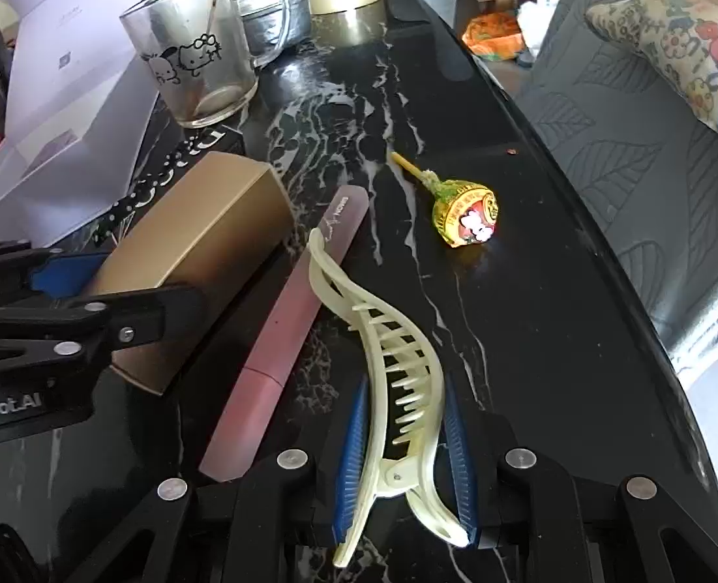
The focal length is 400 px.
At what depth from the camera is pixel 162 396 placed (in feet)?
0.50

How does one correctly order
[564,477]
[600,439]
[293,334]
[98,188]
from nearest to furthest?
[564,477], [600,439], [293,334], [98,188]

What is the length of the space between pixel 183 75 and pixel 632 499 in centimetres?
30.8

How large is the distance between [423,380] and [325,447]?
40 millimetres

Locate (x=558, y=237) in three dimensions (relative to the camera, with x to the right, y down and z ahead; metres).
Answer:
(0.084, -0.023, 0.155)

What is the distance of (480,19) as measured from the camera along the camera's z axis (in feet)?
5.40

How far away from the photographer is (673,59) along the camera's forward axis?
15.0 centimetres

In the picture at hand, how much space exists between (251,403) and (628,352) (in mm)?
134

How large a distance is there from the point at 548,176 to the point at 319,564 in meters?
0.19

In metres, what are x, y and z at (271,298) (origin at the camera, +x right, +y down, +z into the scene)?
(-0.037, 0.003, 0.168)

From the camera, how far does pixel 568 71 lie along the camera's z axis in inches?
13.58

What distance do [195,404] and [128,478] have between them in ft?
0.15

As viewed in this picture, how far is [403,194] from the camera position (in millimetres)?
187

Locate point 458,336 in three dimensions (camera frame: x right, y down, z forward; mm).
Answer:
(35, 16, 141)

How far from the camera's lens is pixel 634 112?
26.5 centimetres

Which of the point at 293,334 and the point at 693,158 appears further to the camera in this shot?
the point at 693,158

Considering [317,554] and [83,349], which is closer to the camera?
[83,349]

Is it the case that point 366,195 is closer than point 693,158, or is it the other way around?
point 366,195

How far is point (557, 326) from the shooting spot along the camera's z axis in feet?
0.44

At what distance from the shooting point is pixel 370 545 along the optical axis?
10.6cm

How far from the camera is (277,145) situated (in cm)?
23.5

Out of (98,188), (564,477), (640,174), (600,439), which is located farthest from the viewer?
(640,174)

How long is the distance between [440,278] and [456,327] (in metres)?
0.02
